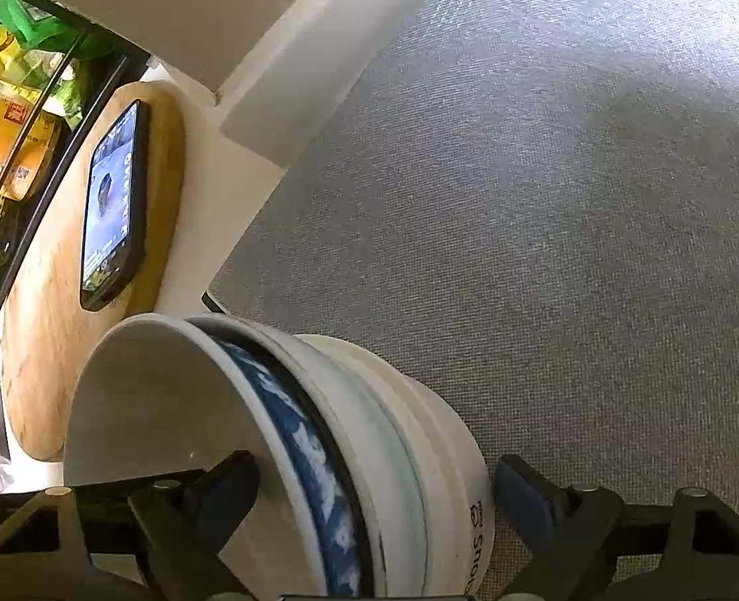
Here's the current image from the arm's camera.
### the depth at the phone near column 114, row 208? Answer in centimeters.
30.4cm

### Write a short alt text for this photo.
Gripper around a stack of nested bowls

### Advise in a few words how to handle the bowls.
Grip gently and keep them stacked together

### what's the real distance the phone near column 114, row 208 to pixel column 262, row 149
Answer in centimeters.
13.4cm

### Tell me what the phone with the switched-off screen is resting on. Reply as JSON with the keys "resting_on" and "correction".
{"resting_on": "a wooden board", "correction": "The phone's screen is on, not switched off."}

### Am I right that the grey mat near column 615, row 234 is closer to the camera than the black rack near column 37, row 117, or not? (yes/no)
yes

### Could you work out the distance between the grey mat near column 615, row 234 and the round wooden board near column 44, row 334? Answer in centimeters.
42.1cm

